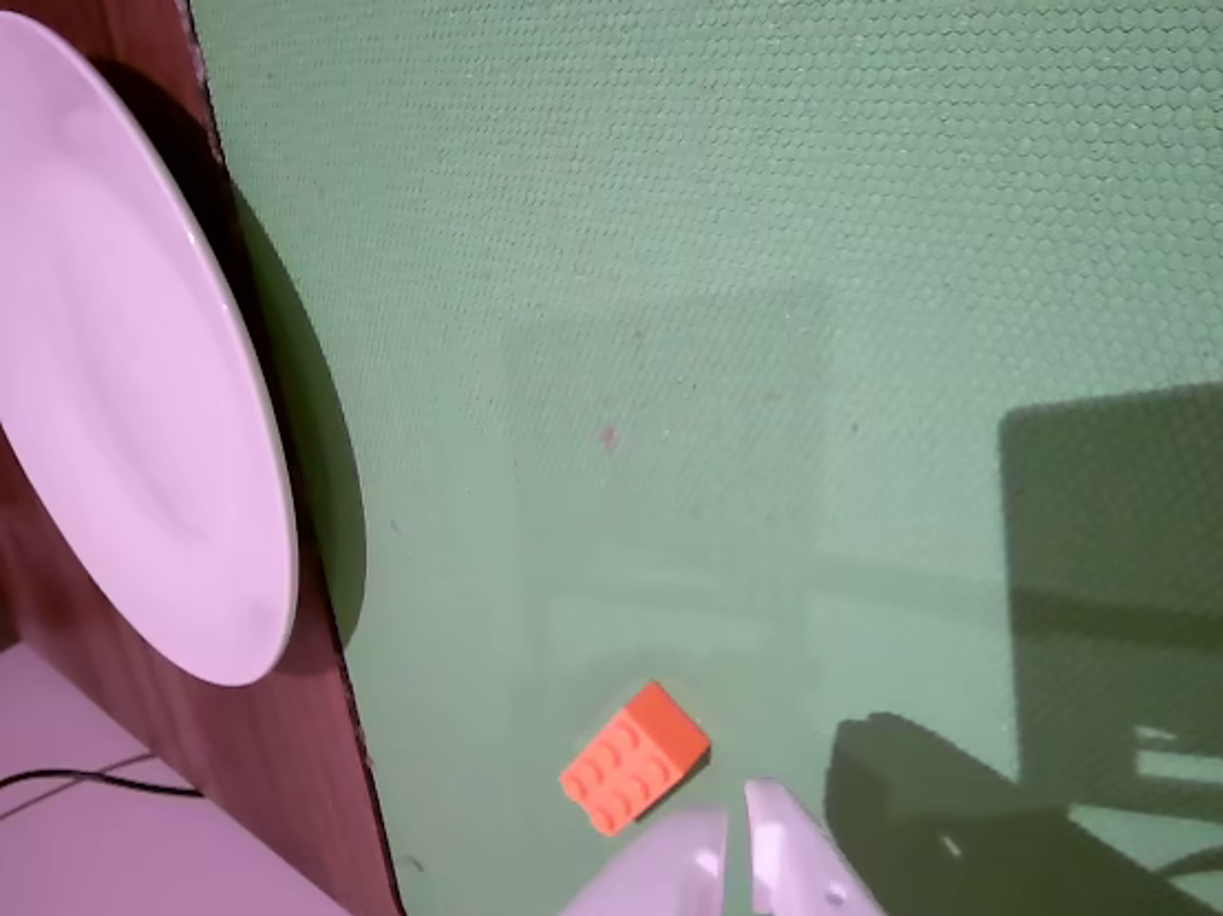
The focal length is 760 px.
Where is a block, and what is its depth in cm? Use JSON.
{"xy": [634, 760], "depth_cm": 15.2}
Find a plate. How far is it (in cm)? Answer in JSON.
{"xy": [133, 396], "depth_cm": 25.2}
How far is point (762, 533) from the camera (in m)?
0.13
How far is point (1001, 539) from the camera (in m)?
0.10
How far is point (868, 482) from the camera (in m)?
0.11
